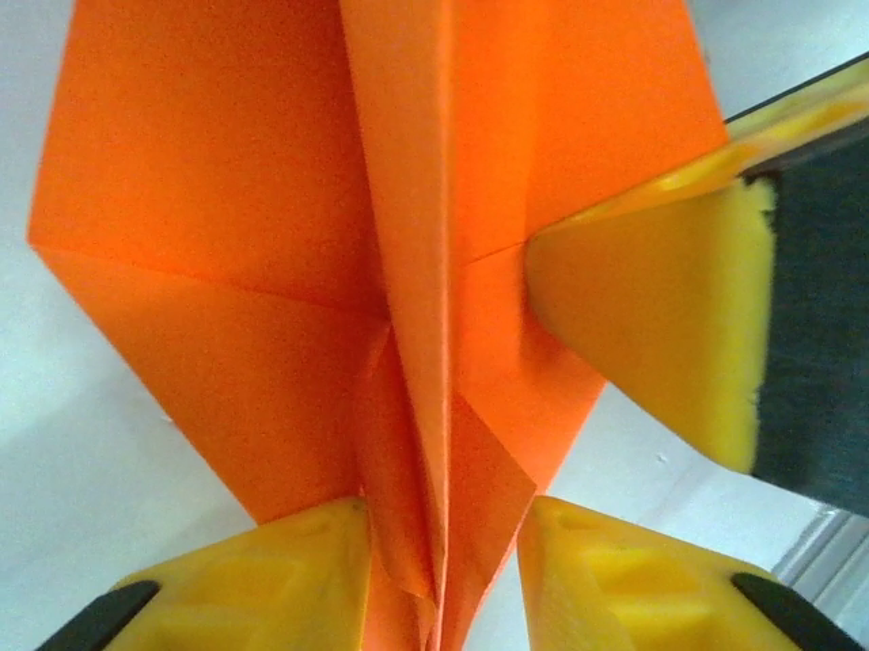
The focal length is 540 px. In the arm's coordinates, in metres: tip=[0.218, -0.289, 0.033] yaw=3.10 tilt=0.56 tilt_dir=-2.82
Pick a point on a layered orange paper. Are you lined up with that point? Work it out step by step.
Layered orange paper: pixel (293, 193)
Spot straight below the gripper: (429, 508)
Offset right in the picture ~ -0.018 m
Offset up in the picture ~ 0.057 m
Picture right, in the arm's axes = (cos(yaw), sin(yaw)) = (cos(3.10), sin(3.10)) = (-0.999, 0.042)
Picture up, in the arm's axes = (-sin(yaw), cos(yaw)) = (-0.042, -0.999)
Move = offset right * picture right + offset up * picture up = -0.018 * (-0.999, 0.042) + 0.057 * (-0.042, -0.999) = (0.016, -0.058) m
Goal = tip + move = (0.218, -0.289) + (0.016, -0.058) = (0.234, -0.347) m
Length of the move = sqrt(0.016**2 + (-0.058)**2) = 0.060 m
Lined up (within 0.02 m)? 0.060 >= 0.02, so no
